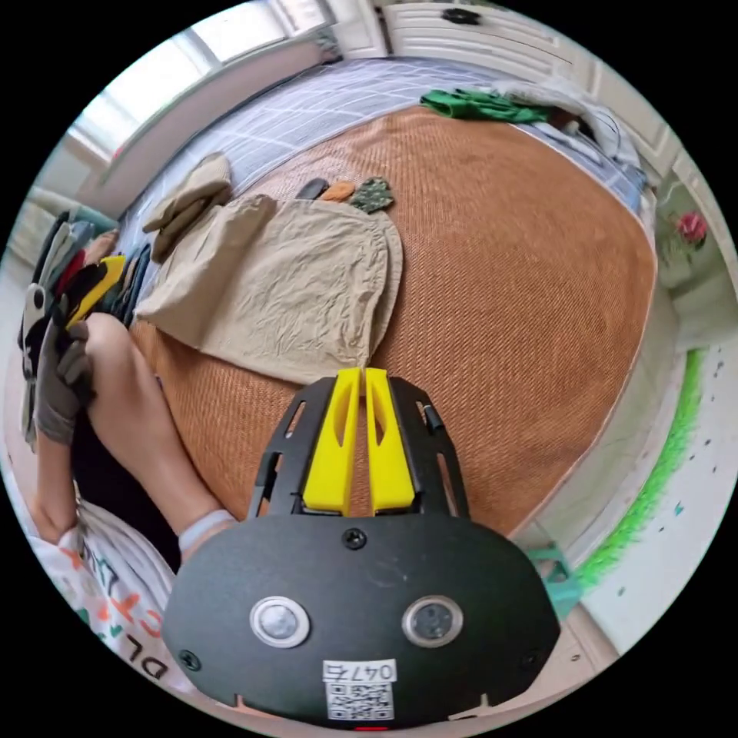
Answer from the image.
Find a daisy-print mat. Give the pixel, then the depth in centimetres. I can't tell, because I don't see any daisy-print mat.
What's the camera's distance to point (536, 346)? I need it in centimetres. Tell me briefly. That's 18.6 cm.
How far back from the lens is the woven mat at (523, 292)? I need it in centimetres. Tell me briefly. The camera is 19.6 cm from the woven mat at (523, 292).
